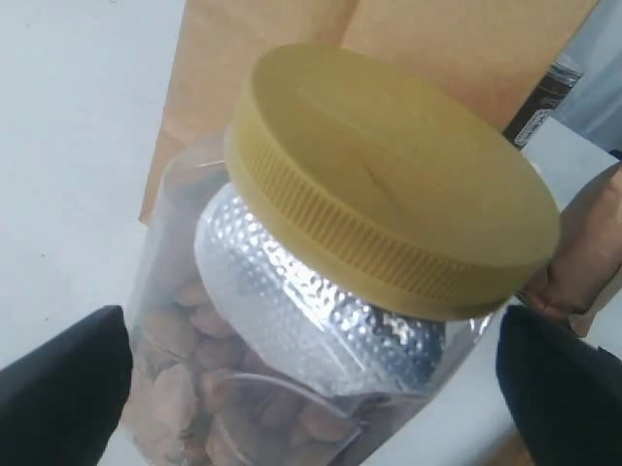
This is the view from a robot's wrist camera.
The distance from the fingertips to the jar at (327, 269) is 27 millimetres.
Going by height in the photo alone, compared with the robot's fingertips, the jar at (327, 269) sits higher.
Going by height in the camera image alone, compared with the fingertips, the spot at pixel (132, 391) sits lower.
